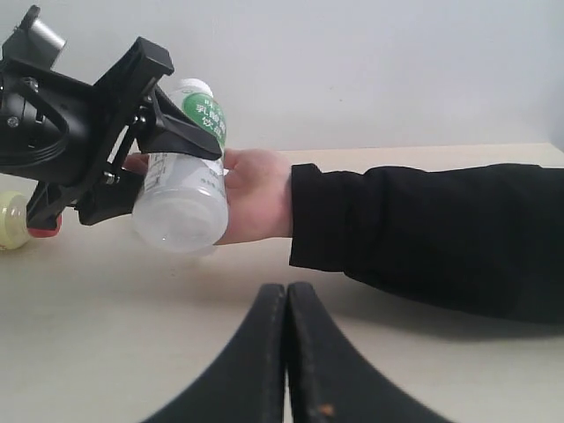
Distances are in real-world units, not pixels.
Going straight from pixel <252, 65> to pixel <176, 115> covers 35.5 centimetres.
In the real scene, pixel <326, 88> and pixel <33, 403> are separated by 52.0 centimetres, point to point.
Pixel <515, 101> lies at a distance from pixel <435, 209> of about 44.5 centimetres.
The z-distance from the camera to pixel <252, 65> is 63.4 centimetres.
